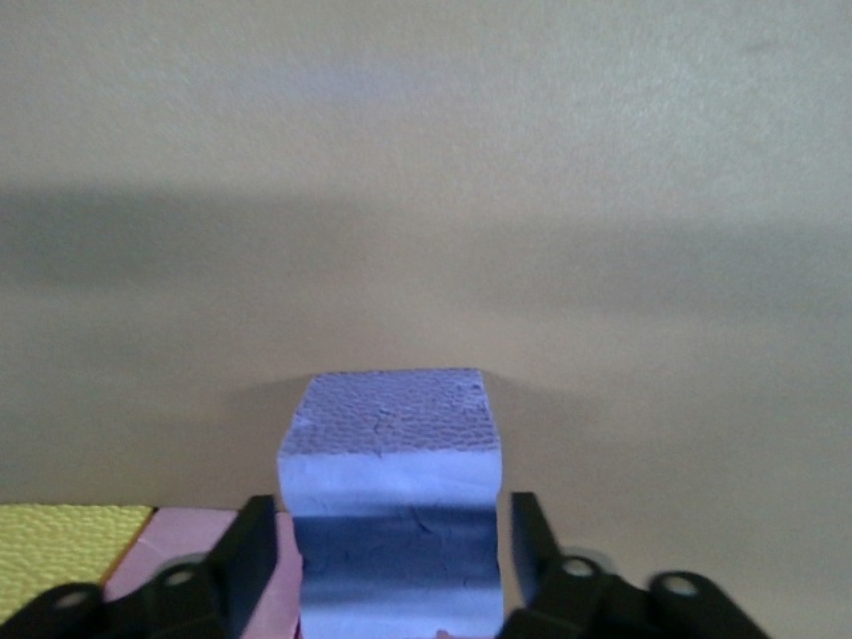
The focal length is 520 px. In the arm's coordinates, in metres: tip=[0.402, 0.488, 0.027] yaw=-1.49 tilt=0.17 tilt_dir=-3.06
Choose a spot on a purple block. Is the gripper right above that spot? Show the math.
Purple block: pixel (390, 514)
Spot straight below the gripper: (395, 509)
Error right in the image: about 0.000 m
Error up in the image: about 0.018 m
Image right, in the arm's axes = (cos(yaw), sin(yaw)) = (cos(-1.49), sin(-1.49)) = (0.081, -0.997)
Image up, in the arm's axes = (-sin(yaw), cos(yaw)) = (0.997, 0.081)
Move = error right * image right + error up * image up = 0.000 * (0.081, -0.997) + 0.018 * (0.997, 0.081) = (0.018, 0.001) m
Target = tip + move = (0.402, 0.488) + (0.018, 0.001) = (0.420, 0.489) m
Distance to move = sqrt(0.018^2 + 0.001^2) = 0.018 m
Lined up (within 0.02 m)? 0.018 < 0.02, so yes
